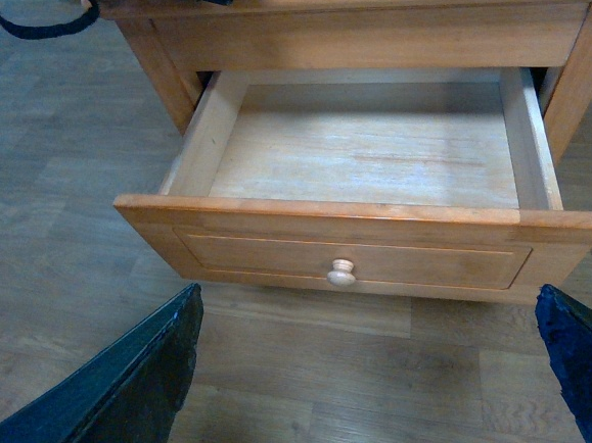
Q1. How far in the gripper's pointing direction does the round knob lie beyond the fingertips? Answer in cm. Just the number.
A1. 18.6

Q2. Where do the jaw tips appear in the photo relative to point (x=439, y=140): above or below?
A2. below

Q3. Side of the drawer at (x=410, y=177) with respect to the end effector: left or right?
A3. right

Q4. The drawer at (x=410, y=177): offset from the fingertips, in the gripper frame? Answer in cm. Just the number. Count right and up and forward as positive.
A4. [8.0, -12.6, 31.9]

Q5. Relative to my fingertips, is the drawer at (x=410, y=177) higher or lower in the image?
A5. higher

